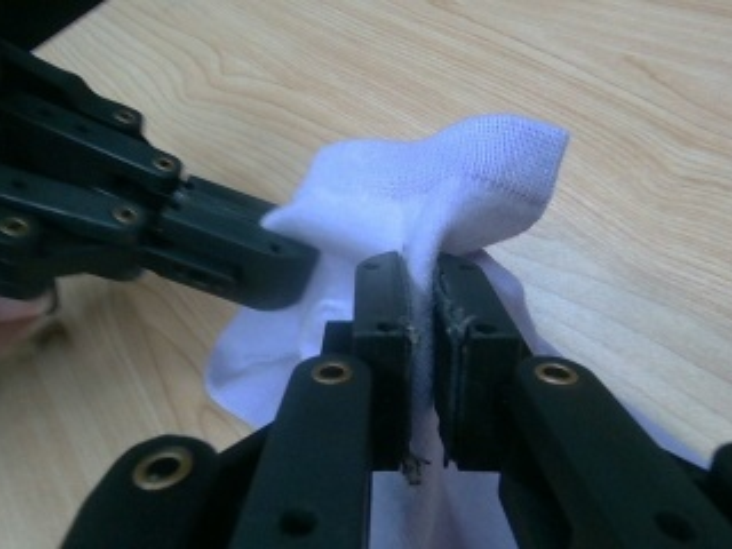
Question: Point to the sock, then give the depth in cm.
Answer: <454, 181>, 9.4 cm

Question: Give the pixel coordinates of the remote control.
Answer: This image doesn't seem to have a remote control in it.

